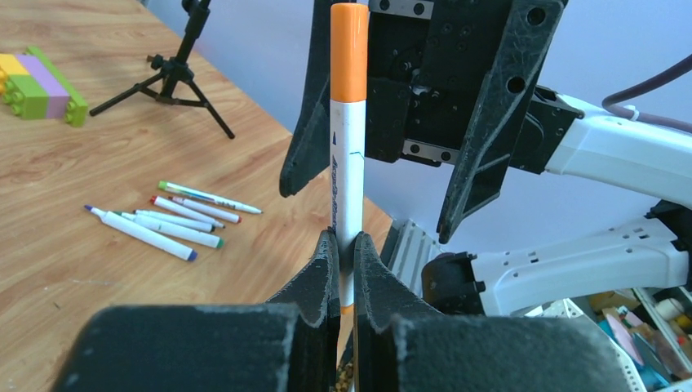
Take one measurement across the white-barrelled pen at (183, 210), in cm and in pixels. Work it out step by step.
Real span ≈ 8.5 cm
Edge pixels: (151, 198), (224, 226)
Span in the image = √((224 − 151)² + (226 − 198)²) = 78 px
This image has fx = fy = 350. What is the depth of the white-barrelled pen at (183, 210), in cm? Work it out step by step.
Depth = focal length × real span ÷ span in the image = 350 × 8.5 ÷ 78 = 38.1 cm
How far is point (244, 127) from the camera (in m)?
0.600
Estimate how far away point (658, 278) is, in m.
0.344
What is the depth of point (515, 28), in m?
0.162
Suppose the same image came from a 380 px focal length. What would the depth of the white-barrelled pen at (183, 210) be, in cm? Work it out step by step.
Depth = focal length × real span ÷ span in the image = 380 × 8.5 ÷ 78 = 41.4 cm
